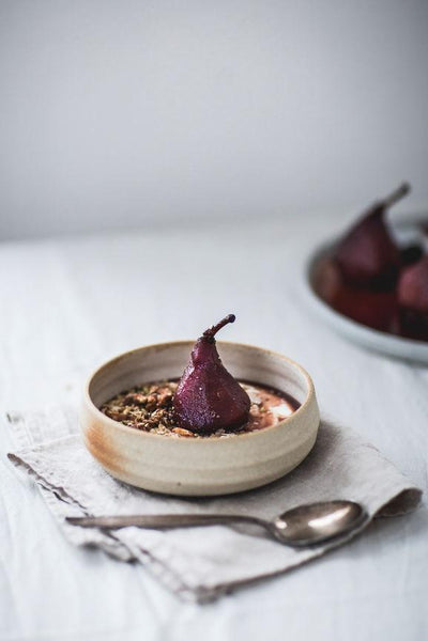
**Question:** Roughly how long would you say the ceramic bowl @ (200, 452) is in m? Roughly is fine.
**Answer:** 0.15 meters.

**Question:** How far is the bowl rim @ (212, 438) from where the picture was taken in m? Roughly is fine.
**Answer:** 0.72 meters.

